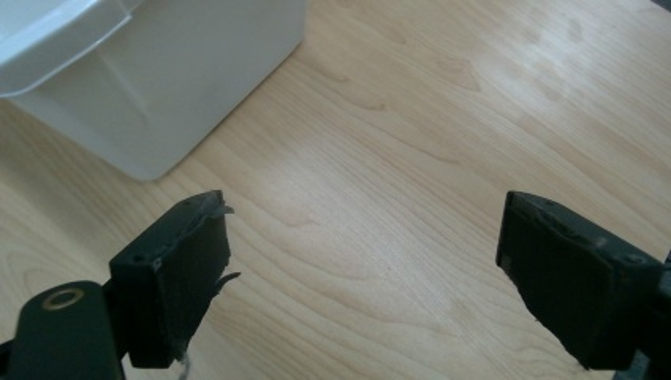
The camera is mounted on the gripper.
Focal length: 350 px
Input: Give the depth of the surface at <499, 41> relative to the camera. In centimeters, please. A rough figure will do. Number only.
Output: 27
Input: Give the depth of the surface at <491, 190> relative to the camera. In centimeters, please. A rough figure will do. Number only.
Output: 23
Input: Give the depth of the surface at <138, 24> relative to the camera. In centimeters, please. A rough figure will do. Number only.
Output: 12
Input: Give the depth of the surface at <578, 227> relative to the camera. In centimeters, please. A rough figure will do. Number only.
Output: 7
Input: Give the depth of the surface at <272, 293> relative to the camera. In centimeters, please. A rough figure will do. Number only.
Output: 20
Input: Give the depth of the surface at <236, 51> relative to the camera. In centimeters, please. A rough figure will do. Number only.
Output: 19
